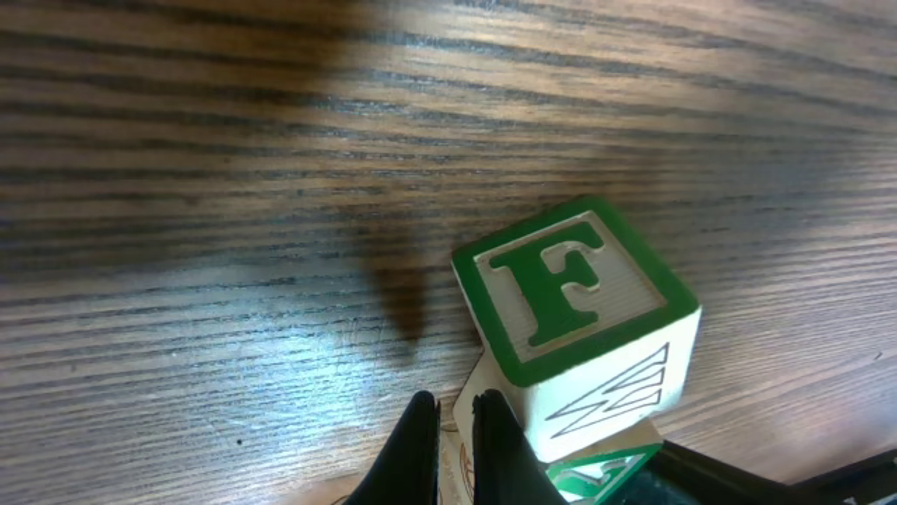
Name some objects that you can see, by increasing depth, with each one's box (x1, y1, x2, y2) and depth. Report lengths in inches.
green white letter block: [453, 198, 701, 463]; 2.7 in
green white letter block: [440, 419, 663, 505]; 3.7 in

